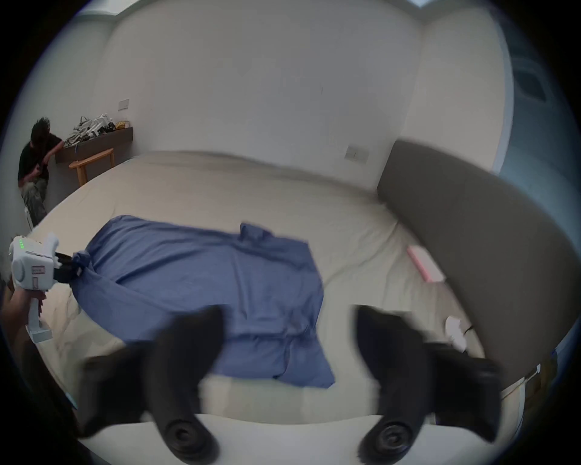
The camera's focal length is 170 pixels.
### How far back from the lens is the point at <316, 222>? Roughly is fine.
26 inches

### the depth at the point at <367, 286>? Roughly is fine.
17 inches

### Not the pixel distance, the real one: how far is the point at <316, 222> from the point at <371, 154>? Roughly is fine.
36 inches

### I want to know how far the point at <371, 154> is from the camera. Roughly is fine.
45 inches

